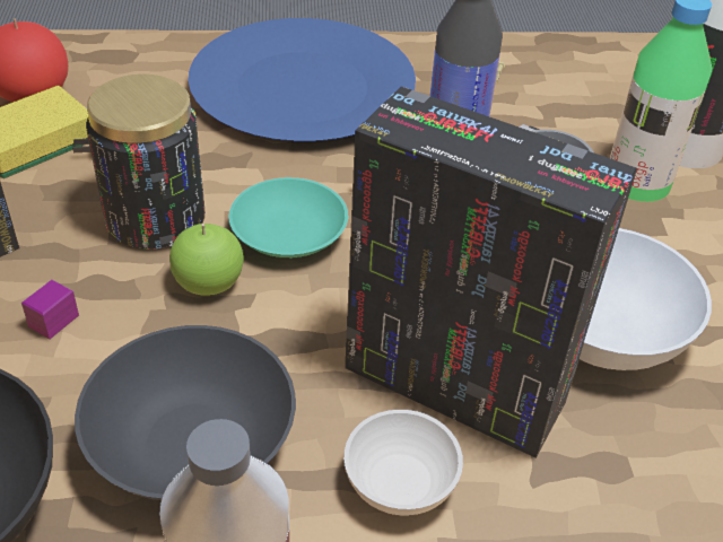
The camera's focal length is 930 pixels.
<question>Between the bowl @ (x=176, y=396) and the bottle @ (x=664, y=101), how far is it? Answer in a sentence.</question>
<answer>Taking depth into account, the bottle @ (x=664, y=101) and the bowl @ (x=176, y=396) are 48 cm apart.</answer>
<question>For this image, determine the depth of the surface at (x=78, y=422). Answer in a sentence.</question>
<answer>The range from the camera to the surface at (x=78, y=422) is 62 cm.</answer>
<question>Distance between the surface at (x=410, y=400) and the block @ (x=50, y=308) please
Answer in a sentence.</question>
<answer>A string stretched from the surface at (x=410, y=400) to the block @ (x=50, y=308) would measure 28 cm.</answer>
<question>Is the bottle @ (x=664, y=101) located more distant from the camera compared to the bowl @ (x=176, y=396)?</question>
<answer>Yes</answer>
<question>the surface at (x=276, y=7) further from lens than the surface at (x=12, y=420)</question>
<answer>Yes</answer>
<question>The surface at (x=78, y=422) and the surface at (x=203, y=321): distance? Answer in a sentence.</question>
<answer>The straight-line distance between the surface at (x=78, y=422) and the surface at (x=203, y=321) is 16 cm.</answer>
<question>How far is the block @ (x=50, y=308) from me, looking through this camera? Answer in a sentence.</question>
<answer>From where the picture was taken, the block @ (x=50, y=308) is about 71 cm away.</answer>
<question>Say the depth of the surface at (x=27, y=314). Answer in a sentence.</question>
<answer>Seen from the camera, the surface at (x=27, y=314) lies at a depth of 72 cm.</answer>
